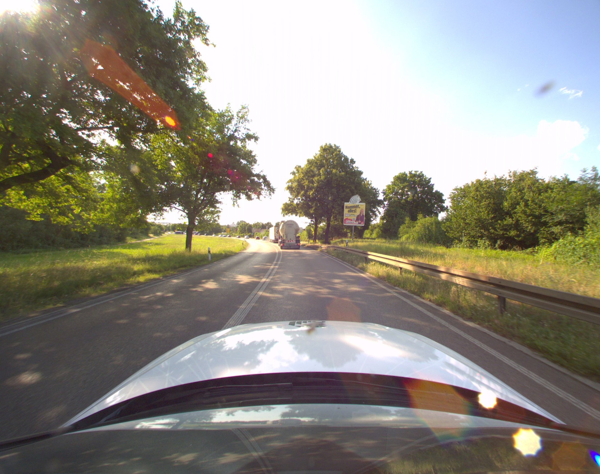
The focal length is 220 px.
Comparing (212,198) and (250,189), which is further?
(212,198)

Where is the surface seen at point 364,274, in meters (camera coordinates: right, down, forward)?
(2.43, 1.54, 9.05)

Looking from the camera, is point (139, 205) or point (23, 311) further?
point (139, 205)

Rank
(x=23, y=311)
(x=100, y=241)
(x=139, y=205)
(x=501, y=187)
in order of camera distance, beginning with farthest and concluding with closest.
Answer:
(x=100, y=241) → (x=501, y=187) → (x=139, y=205) → (x=23, y=311)

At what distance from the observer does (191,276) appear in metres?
9.37

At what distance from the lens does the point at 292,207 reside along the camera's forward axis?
114ft

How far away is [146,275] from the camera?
9819 mm

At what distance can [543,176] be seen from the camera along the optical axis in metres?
17.1

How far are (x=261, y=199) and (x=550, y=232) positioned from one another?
26214 millimetres

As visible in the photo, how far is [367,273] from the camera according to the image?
949 centimetres

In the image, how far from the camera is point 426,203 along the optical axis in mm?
48446

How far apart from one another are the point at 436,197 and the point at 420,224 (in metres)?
16.5

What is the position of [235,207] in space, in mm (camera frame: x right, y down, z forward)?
(-9209, -3701, 29867)

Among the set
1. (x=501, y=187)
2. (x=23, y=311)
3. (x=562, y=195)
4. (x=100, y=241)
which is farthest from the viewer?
(x=100, y=241)

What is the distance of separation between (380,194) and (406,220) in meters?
18.2

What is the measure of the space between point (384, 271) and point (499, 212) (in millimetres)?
15473

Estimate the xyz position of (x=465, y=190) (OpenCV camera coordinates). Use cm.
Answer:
(1394, -385, 1938)

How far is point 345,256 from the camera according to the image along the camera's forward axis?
14.7m

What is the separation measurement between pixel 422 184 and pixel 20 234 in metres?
63.1

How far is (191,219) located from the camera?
22.1 m

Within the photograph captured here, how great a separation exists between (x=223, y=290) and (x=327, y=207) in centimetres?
2532

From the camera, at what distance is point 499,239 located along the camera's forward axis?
17807 millimetres
